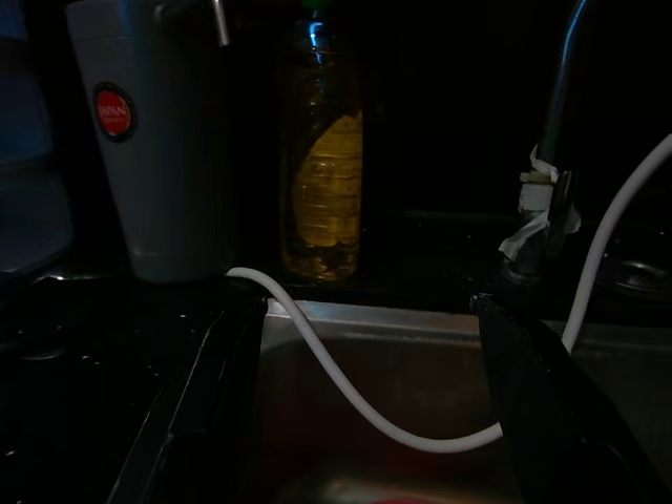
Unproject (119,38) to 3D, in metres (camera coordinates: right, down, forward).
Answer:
(-0.166, -0.159, 0.316)

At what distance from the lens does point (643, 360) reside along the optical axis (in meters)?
0.343

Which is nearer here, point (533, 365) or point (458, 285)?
point (533, 365)

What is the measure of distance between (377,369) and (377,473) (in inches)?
4.43

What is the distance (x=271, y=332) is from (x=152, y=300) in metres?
0.110

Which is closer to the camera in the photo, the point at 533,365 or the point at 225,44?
the point at 533,365

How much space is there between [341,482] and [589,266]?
12.03 inches

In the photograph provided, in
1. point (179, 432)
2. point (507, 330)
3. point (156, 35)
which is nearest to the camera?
point (179, 432)

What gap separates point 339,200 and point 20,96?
0.328m

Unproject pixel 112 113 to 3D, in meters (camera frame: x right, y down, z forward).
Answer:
(-0.183, -0.108, 0.339)

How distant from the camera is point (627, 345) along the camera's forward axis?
0.347 m

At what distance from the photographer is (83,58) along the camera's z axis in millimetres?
336

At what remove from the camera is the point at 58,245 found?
44.3 cm

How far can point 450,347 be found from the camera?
37.0 cm

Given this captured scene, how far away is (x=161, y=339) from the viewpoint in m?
0.321

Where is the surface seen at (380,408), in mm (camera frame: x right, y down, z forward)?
(42, 153, 390)

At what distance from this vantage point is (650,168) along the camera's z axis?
28.6 cm

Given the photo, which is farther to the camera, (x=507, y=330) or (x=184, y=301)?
(x=184, y=301)

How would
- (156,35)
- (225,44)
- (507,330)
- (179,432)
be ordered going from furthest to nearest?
(156,35) > (225,44) > (507,330) > (179,432)

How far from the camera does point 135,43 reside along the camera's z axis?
1.038 ft

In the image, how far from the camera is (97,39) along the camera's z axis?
321 mm

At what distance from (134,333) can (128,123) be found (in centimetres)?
17.0

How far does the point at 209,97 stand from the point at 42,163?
0.662 feet
